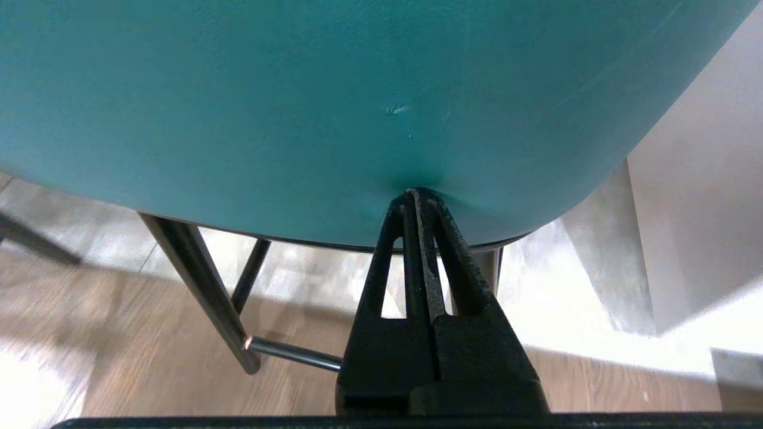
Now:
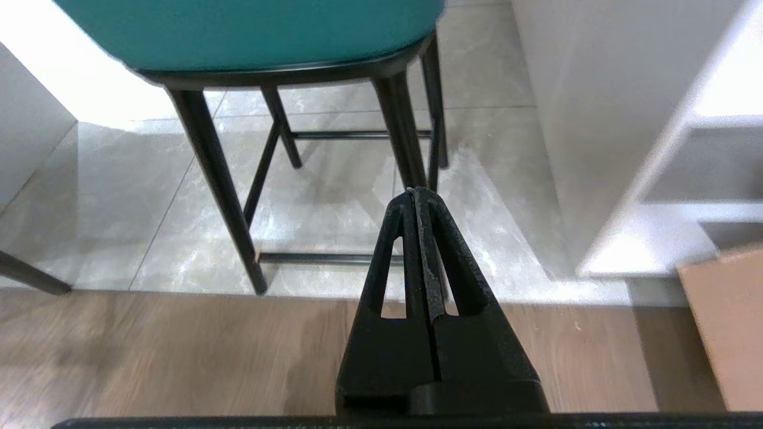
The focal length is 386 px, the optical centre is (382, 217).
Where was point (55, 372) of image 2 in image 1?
[51, 353]
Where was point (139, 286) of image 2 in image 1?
[151, 268]
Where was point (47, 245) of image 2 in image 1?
[64, 210]
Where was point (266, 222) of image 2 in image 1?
hidden
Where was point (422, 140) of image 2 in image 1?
hidden
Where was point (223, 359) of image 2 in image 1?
[230, 367]
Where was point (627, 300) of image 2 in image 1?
[711, 375]
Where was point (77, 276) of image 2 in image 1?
[89, 247]
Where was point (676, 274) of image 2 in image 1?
out of view
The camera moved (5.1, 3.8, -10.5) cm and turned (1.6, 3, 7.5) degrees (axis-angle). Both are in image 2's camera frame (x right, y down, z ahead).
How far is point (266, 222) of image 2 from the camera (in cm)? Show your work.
Same point in image 1: hidden, so can't triangulate
Estimated depth ≈ 96.5 cm
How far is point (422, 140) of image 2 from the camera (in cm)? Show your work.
Same point in image 1: hidden, so can't triangulate
Estimated depth ≈ 106.9 cm
